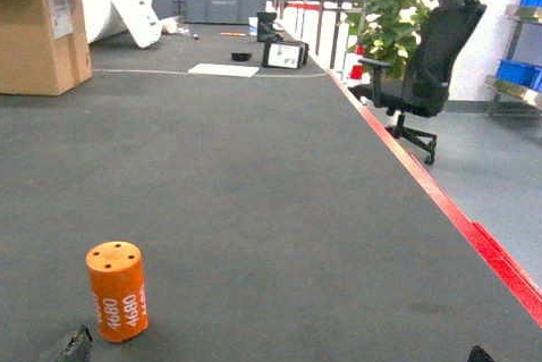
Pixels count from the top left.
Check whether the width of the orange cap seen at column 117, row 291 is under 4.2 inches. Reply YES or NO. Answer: YES.
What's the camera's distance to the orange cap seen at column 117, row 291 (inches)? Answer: 14.8 inches.
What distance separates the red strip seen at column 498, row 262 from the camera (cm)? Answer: 54.8 centimeters.
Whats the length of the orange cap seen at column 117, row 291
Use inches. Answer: 3.4 inches.
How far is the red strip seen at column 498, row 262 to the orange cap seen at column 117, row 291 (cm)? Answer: 45.6 centimeters.
